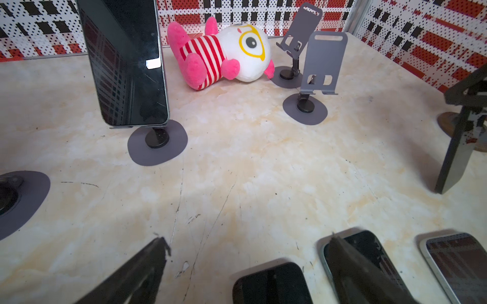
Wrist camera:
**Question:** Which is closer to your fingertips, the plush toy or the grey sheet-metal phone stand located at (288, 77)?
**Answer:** It's the plush toy that's closer.

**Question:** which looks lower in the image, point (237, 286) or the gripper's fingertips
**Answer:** Point (237, 286) is lower in the image.

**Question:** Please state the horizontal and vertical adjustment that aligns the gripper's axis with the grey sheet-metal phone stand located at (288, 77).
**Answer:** The gripper should go 0.096 m to the right and 0.052 m up.

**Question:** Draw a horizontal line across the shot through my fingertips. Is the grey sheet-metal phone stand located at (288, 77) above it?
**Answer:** Yes.

